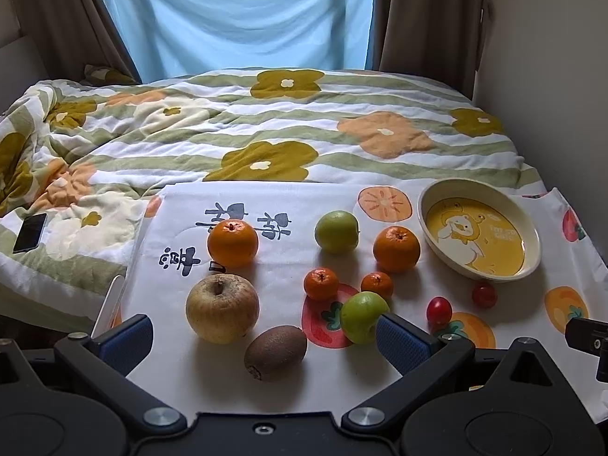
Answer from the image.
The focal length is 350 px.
To fit around the kiwi, the fingers should spread 1.7 inches.
Edge to edge, the big pale apple seen at (222, 309) spans 2.8 inches.
The green apple seen at (363, 316) is at a depth of 12.4 inches.
Of the kiwi and the bed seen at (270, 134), nearest the camera position is the kiwi.
